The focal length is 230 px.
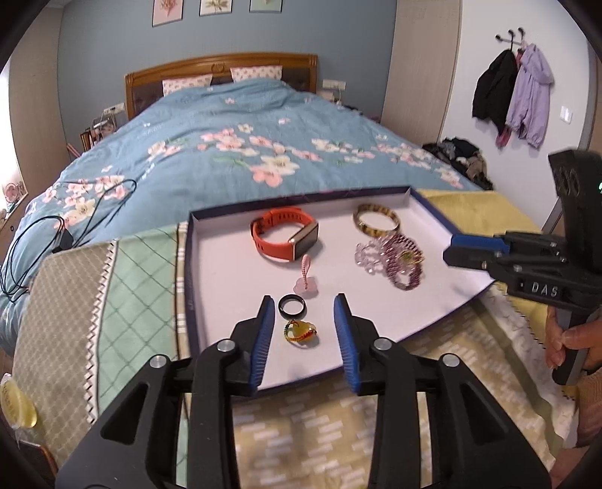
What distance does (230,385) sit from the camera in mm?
63

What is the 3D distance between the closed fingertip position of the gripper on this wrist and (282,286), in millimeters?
74

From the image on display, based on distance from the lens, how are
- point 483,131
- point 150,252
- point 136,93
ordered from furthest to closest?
point 136,93
point 483,131
point 150,252

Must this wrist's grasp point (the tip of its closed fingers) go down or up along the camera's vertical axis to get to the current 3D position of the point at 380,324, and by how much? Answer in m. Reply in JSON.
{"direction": "down", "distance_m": 0.035}

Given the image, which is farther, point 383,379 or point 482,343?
point 482,343

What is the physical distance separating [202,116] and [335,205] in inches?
35.93

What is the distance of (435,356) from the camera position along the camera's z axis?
15.7 centimetres

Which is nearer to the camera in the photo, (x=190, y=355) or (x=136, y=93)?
(x=190, y=355)

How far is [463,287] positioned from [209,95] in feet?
6.173

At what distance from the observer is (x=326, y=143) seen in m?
0.816

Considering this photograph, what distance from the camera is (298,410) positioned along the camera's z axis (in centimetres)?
12.6

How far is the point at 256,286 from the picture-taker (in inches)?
7.89

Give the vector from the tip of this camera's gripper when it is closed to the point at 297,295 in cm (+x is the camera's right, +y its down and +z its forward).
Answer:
(-0.5, 1.0, 6.2)

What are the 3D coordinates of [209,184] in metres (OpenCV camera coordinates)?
(-0.190, -0.116, 0.429)

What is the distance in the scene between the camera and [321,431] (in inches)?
4.51

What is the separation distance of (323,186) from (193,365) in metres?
0.455

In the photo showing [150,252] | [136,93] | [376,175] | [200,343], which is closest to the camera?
[200,343]

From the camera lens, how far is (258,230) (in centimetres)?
24.4

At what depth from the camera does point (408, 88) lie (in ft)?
5.864

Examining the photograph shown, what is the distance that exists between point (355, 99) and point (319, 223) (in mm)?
2484

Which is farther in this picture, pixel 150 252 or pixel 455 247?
pixel 150 252

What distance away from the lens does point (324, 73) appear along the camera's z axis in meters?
1.869

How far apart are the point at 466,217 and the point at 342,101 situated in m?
2.334

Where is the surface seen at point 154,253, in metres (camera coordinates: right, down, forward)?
(-0.163, 0.012, 0.217)

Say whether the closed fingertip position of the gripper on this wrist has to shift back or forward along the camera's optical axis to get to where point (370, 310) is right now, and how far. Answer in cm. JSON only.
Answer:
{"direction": "forward", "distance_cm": 5.9}

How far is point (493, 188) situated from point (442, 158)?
47.0 centimetres

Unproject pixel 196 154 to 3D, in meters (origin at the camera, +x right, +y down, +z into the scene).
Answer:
(-0.266, -0.217, 0.502)
